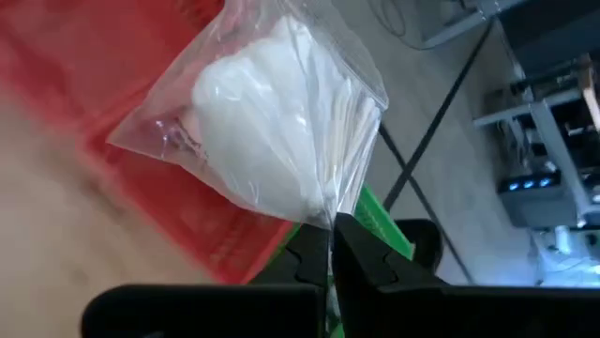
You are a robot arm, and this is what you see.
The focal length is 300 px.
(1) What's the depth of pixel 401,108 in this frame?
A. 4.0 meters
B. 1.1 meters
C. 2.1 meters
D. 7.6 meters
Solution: C.
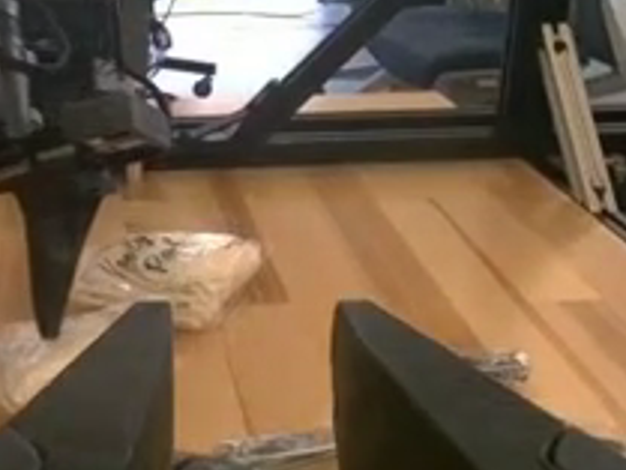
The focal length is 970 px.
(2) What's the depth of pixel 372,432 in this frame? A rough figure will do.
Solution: 0.1 meters
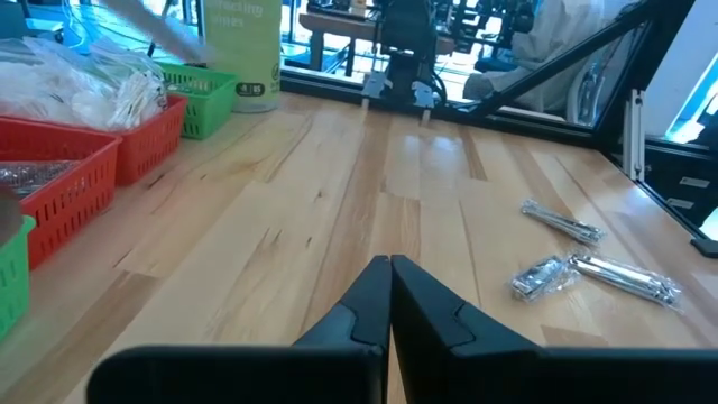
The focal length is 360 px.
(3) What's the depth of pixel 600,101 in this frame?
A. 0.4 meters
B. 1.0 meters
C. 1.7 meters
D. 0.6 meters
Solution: D.
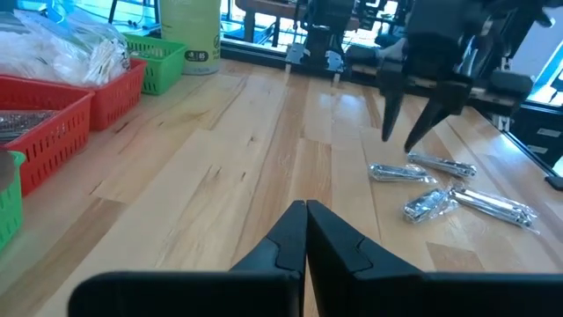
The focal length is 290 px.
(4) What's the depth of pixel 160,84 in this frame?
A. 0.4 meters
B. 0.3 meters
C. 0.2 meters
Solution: A.
